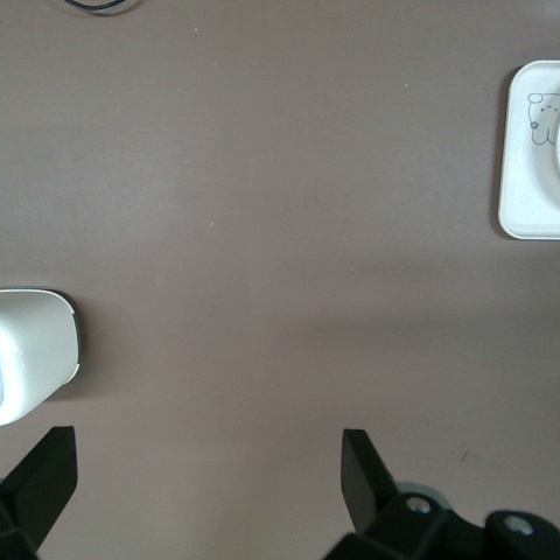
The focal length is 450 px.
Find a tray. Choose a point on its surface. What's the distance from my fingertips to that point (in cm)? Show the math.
Where the fingertips would meet: at (208, 455), depth ≈ 16.4 cm
Tray: at (540, 209), depth ≈ 58.2 cm
Forward = object depth - fingertip depth = 58.2 - 16.4 = 41.8 cm
Right of the fingertips ≈ 40.5 cm
Down from the fingertips ≈ -16.0 cm
Distance = √(forward² + right² + down²) = √(41.8² + 40.5² + (-16.0)²) = 60.4 cm
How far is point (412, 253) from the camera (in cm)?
59.6
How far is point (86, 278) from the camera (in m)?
0.606
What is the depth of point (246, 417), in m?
0.628
